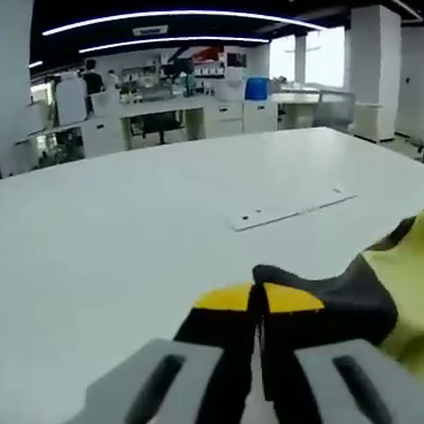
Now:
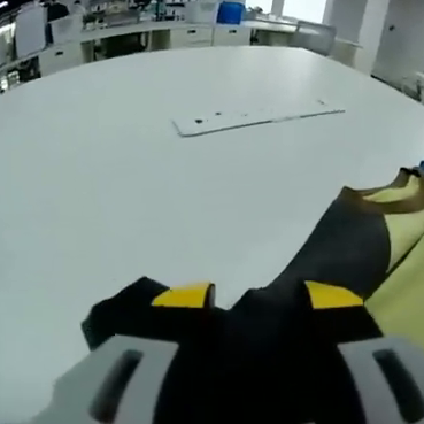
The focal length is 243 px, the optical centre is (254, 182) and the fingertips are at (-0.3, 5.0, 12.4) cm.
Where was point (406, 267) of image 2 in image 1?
[407, 317]
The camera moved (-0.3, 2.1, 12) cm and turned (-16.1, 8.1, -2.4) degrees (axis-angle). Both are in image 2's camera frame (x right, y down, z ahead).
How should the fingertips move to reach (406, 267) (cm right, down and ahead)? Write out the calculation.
Match in image 1: (407, 317)
Lens distortion: too large to triangulate
Estimated depth ≈ 16.2 cm
Right of the camera ≈ 12.5 cm
Down from the camera ≈ 7.0 cm
From the fingertips = (right, down, depth) - fingertips = (12.5, 7.0, 16.2) - (-0.3, 5.0, 12.4) = (12.8, 2.0, 3.8) cm
Would the fingertips close on that exact spot? no
